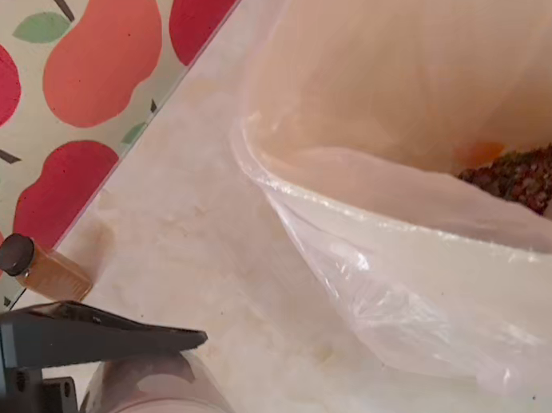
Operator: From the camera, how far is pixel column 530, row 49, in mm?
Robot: About 372 millimetres.
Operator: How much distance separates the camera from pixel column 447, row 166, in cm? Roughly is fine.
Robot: About 45 centimetres.
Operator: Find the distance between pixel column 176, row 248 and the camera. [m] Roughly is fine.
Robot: About 0.60 metres.
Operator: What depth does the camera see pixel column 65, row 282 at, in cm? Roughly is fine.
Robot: About 59 centimetres.
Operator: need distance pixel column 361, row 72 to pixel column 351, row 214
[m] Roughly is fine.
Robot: About 0.11 metres.
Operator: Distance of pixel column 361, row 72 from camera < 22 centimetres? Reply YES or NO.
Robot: NO.
